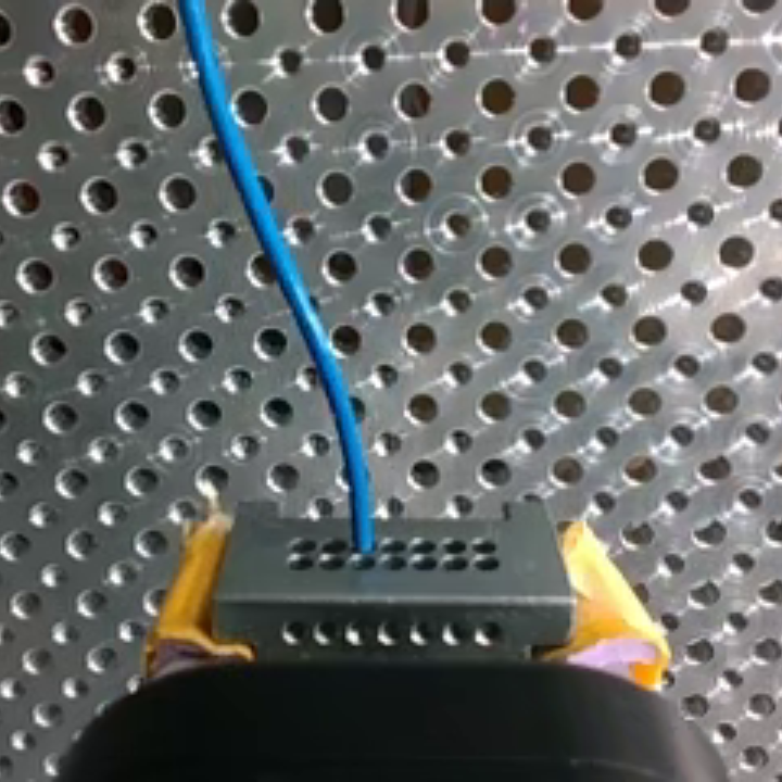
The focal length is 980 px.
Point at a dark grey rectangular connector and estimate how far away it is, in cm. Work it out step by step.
Pixel: (457, 591)
Edge pixels: (219, 579), (568, 579)
Size in pixels = 568 - 219 = 349 px
Physical size: about 4.4 cm
Depth = focal length * physical size / size in pixels = 980 * 4.4 / 349 = 12.4 cm
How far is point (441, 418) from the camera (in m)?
0.27
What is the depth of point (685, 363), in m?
0.26
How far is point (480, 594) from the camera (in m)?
0.12
